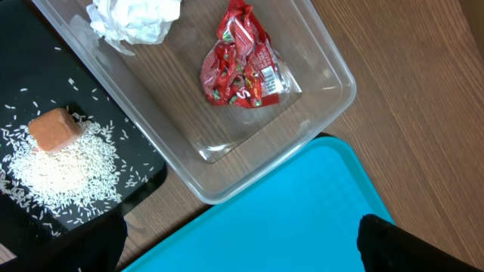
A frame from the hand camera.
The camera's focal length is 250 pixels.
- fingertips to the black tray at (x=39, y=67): 12 in
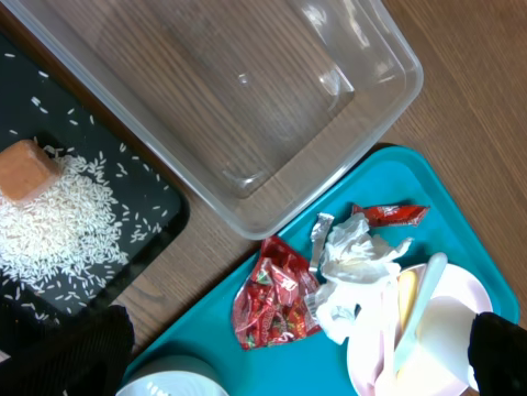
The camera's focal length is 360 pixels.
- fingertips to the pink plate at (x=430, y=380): 16 in
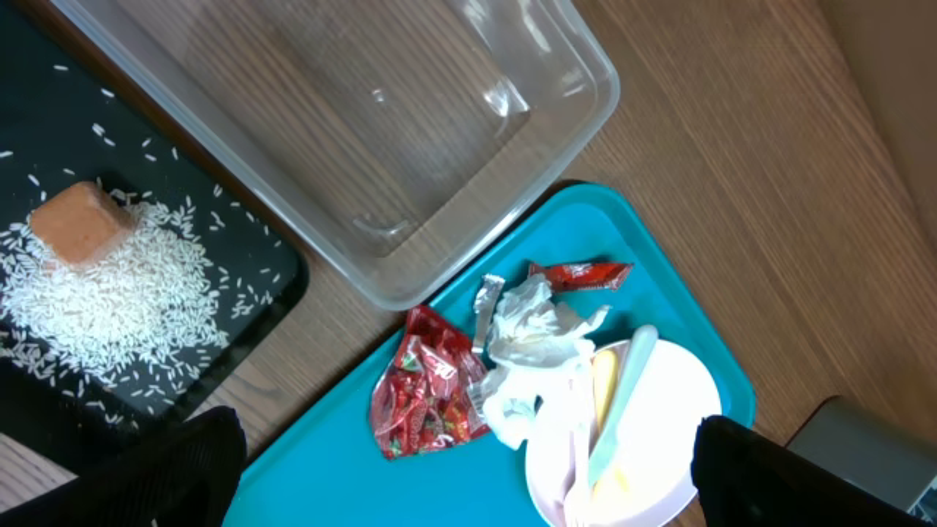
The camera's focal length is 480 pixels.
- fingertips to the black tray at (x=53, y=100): 13 in
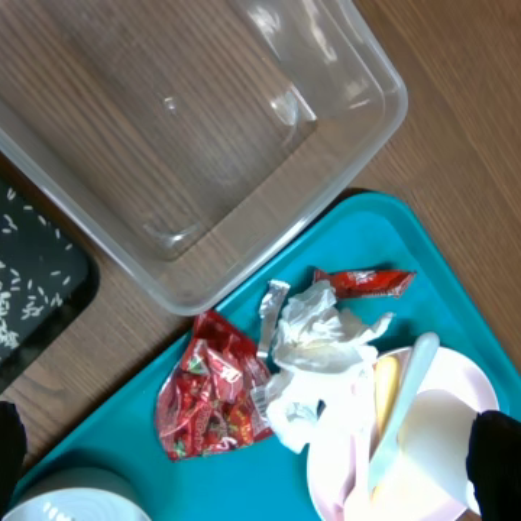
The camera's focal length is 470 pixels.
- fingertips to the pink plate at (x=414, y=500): 16 in
